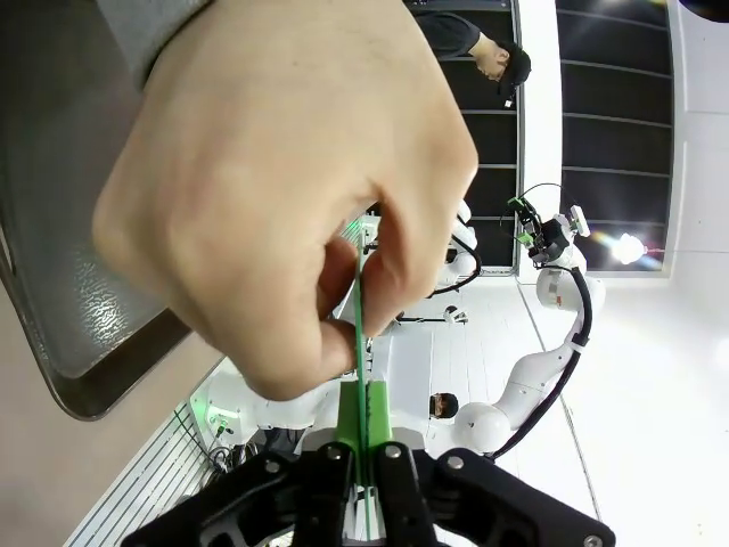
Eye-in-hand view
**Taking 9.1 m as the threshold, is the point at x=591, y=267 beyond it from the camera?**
No

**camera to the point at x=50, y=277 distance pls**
Roughly 0.21 m

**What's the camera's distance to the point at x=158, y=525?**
Roughly 0.07 m

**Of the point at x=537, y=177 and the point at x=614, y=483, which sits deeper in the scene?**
The point at x=537, y=177

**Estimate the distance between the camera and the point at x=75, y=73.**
Roughly 0.21 m

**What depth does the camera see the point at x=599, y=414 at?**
Roughly 2.83 m

